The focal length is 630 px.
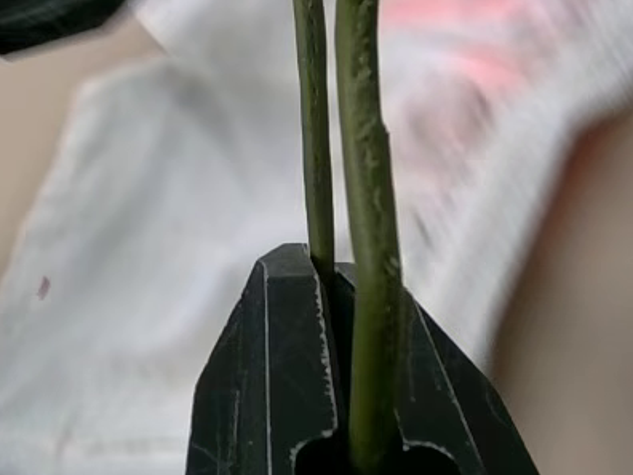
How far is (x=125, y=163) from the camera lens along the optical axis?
384 mm

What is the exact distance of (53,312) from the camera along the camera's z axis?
0.36 m

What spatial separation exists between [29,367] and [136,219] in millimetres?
102

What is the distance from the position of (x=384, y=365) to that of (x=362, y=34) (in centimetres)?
3.1

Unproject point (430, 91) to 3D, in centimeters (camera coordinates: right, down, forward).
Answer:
(4.5, -5.8, 25.5)

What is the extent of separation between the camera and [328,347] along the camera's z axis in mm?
66

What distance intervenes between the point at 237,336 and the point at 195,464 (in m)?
0.01

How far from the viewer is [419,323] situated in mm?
71

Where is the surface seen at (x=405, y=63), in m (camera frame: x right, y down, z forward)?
(0.037, -0.074, 0.269)

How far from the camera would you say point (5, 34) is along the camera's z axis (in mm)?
278

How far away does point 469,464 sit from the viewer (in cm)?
5.7

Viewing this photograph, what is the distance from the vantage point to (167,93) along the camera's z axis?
385mm

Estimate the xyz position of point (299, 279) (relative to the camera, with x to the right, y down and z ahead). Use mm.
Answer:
(-2, 5, 75)

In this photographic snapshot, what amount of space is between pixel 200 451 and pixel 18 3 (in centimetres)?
27.8

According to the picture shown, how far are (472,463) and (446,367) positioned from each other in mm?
11

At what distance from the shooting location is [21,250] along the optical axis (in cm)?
41.3

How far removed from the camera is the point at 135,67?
0.41 meters
